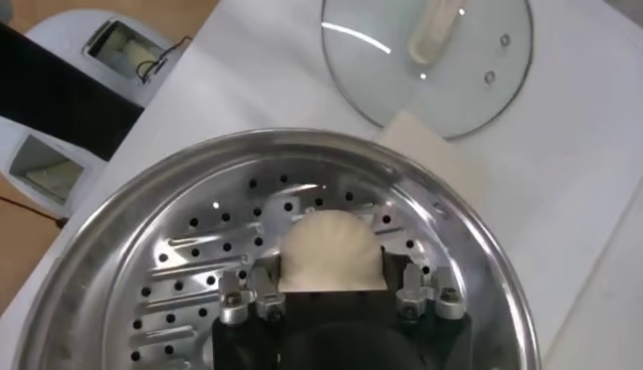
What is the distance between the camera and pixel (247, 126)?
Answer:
41.8 cm
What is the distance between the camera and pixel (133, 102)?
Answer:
89.5 cm
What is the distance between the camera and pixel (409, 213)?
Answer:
27.5 cm
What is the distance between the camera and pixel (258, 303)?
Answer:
14.6 cm
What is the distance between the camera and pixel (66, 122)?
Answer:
77.0 cm
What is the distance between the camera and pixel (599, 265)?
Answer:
40.8 cm
